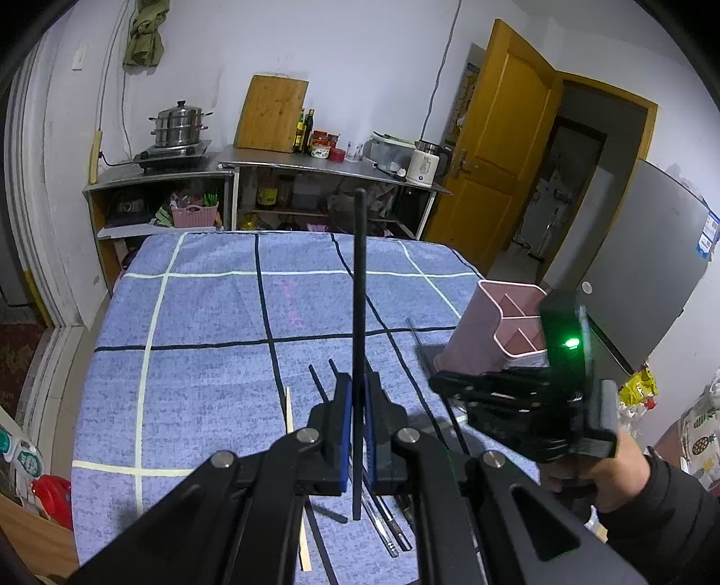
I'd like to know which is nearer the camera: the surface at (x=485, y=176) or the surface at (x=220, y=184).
the surface at (x=220, y=184)

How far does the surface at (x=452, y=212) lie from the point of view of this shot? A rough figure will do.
63 in

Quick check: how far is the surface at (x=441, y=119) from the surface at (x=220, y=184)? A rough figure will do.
57 in

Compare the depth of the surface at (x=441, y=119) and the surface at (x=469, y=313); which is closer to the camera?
the surface at (x=469, y=313)

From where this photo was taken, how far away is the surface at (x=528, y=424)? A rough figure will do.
6 in

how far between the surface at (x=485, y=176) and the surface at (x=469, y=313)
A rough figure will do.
63 in

